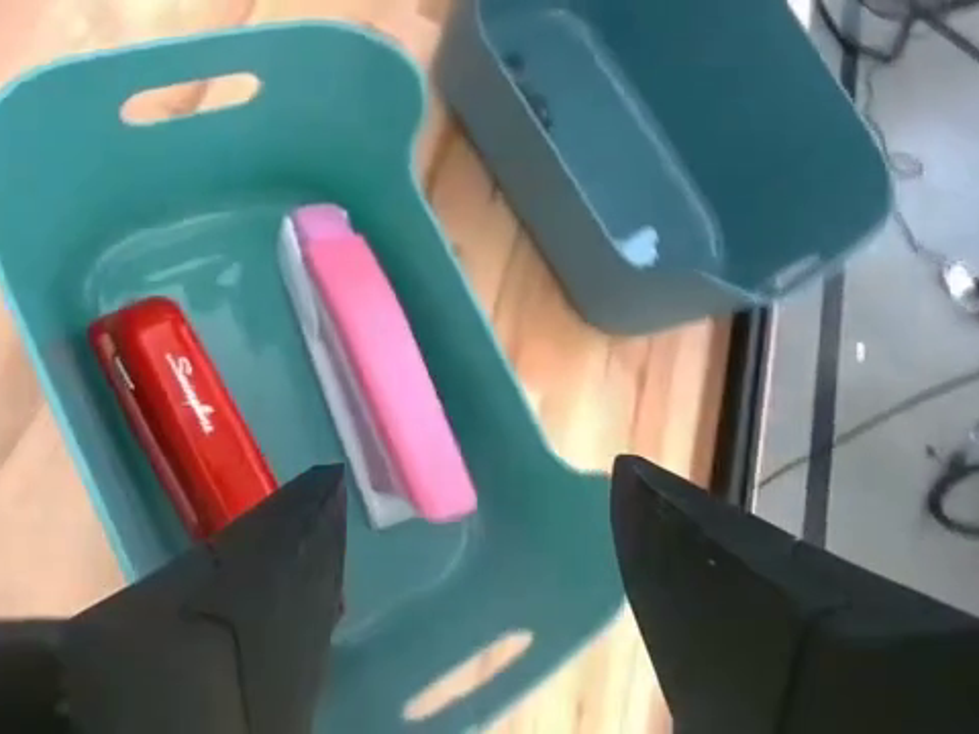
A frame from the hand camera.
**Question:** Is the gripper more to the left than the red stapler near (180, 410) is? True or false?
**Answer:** false

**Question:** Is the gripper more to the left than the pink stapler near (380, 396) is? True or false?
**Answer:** false

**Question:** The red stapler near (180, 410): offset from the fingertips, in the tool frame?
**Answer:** 11.2 cm left; 5.7 cm down; 15.8 cm forward

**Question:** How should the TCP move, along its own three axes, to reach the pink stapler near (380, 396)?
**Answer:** 3.0 cm left; 5.8 cm down; 17.6 cm forward

